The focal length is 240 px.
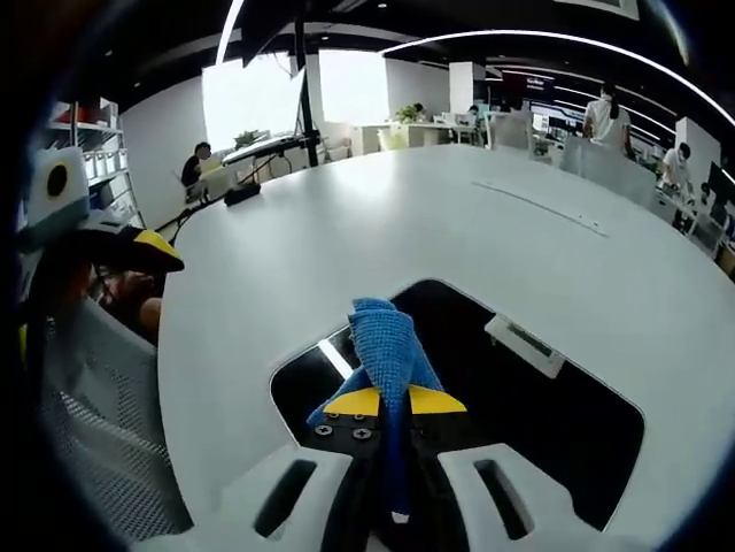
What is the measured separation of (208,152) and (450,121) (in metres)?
3.88

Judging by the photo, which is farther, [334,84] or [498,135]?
[334,84]

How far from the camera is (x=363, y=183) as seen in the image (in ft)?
1.55

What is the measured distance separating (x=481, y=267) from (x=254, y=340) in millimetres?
214

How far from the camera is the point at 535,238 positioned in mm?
267

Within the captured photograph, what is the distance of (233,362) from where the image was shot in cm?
15.2

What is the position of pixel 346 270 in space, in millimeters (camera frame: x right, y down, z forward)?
(-34, -9, 232)

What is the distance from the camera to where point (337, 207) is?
369 mm

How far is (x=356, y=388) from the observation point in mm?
117

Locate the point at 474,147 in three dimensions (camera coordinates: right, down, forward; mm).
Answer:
(432, -613, 949)

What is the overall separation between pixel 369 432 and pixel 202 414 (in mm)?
138

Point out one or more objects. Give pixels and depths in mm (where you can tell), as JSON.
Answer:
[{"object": "mirror", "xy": [540, 403]}, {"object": "blue cleaning cloth", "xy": [388, 345], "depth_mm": 110}]

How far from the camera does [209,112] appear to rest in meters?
2.59

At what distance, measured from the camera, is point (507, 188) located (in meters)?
0.43

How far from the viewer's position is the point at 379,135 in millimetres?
4205

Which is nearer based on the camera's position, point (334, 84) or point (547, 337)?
point (547, 337)

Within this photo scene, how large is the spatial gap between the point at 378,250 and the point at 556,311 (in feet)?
0.61
